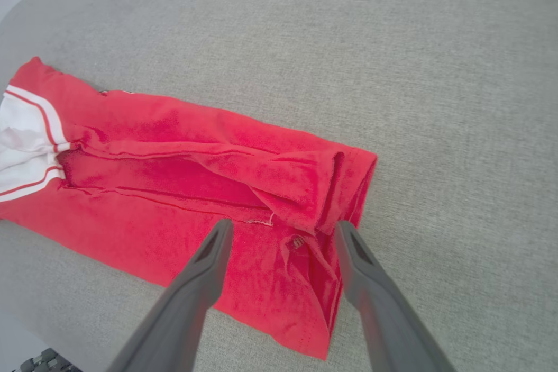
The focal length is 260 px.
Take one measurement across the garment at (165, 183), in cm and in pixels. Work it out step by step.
Actual size ≈ 15.1 cm
Edges: (137, 276), (190, 103)
Size in pixels = √((190 − 137)² + (276 − 103)²) = 181 px
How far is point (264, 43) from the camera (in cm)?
25.3
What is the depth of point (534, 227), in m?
0.161
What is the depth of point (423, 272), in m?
0.168
